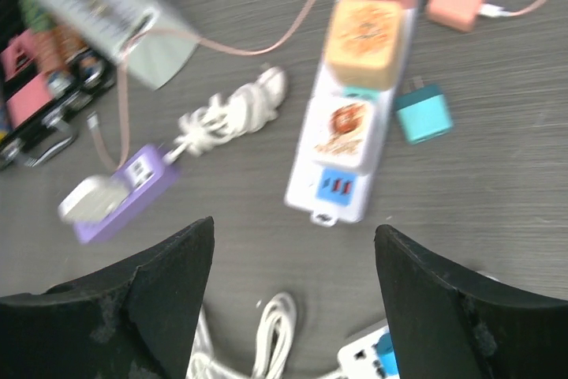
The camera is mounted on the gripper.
<question>If the camera image is displayed rotated a half-turn, which side, right or left, would the purple socket block at [99, 232] be on relative to the plug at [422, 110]?</question>
<answer>Right</answer>
<question>With scissors working up from the picture's bottom, which of the purple socket block at [99, 232] or the plug do they reach first?</question>
<answer>The purple socket block</answer>
<question>If the purple socket block at [99, 232] and the plug were swept rightward together in the camera's view, which of the purple socket block at [99, 232] or the plug would be at the back, liable to be bumped from behind?</question>
<answer>The purple socket block</answer>
